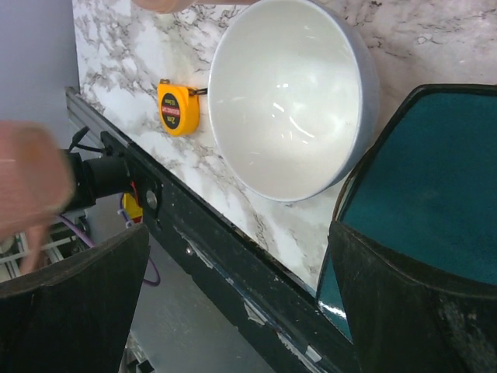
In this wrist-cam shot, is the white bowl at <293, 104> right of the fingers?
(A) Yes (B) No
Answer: (A) Yes
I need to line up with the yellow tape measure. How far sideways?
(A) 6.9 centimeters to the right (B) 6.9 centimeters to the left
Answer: (B) 6.9 centimeters to the left
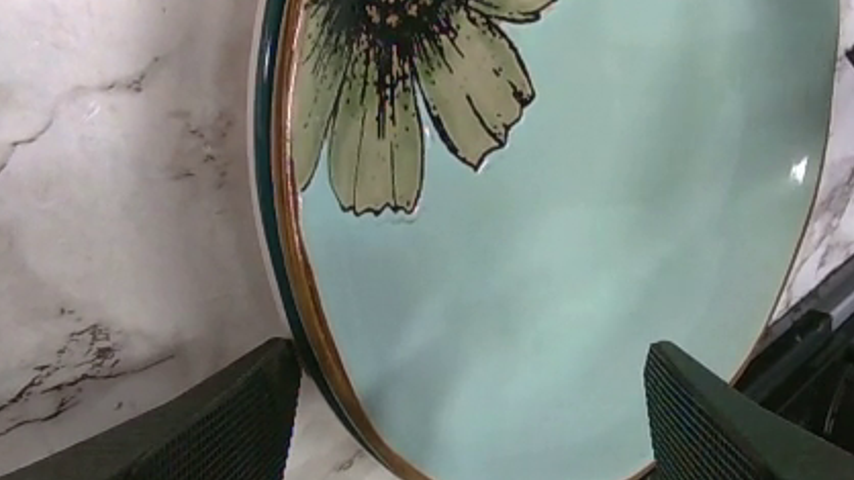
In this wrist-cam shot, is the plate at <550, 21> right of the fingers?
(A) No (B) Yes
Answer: (B) Yes
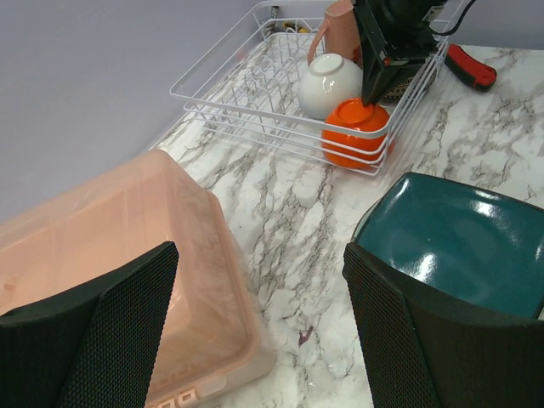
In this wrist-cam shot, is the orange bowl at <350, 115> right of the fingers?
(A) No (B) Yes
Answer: (B) Yes
